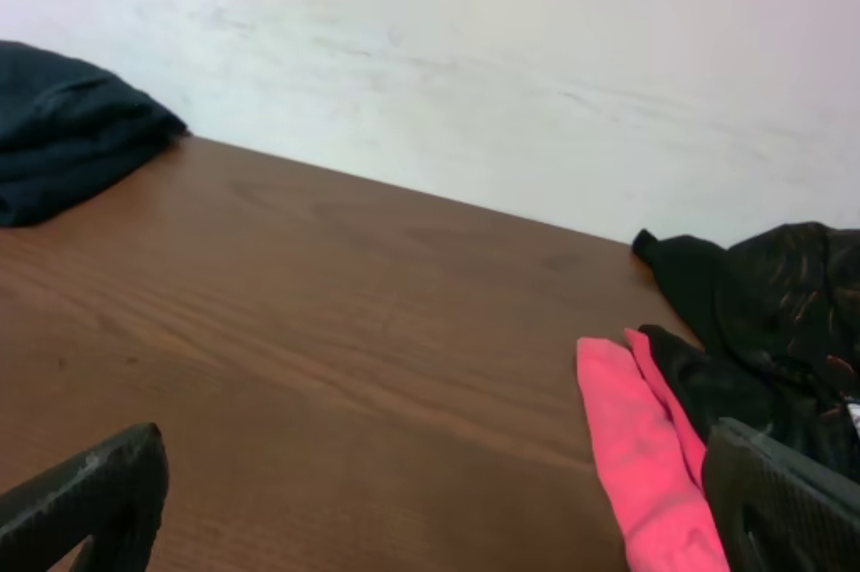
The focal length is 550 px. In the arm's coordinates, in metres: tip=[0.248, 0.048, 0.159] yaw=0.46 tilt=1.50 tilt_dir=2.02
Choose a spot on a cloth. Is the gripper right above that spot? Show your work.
Cloth: pixel (655, 495)
Where the gripper would land: below the image
Gap right in the image ≈ 0.146 m
Gap up in the image ≈ 0.139 m
Image right, in the arm's axes = (cos(yaw), sin(yaw)) = (cos(0.46), sin(0.46)) = (0.896, 0.444)
Image up, in the arm's axes = (-sin(yaw), cos(yaw)) = (-0.444, 0.896)
Move = gap right × image right + gap up × image up = 0.146 × (0.896, 0.444) + 0.139 × (-0.444, 0.896) = (0.069, 0.189) m
Goal = tip + move = (0.248, 0.048) + (0.069, 0.189) = (0.317, 0.237) m
Length of the move = √(0.069² + 0.189²) = 0.201 m
Lined up (within 0.02 m)? 0.201 ≥ 0.02, so no
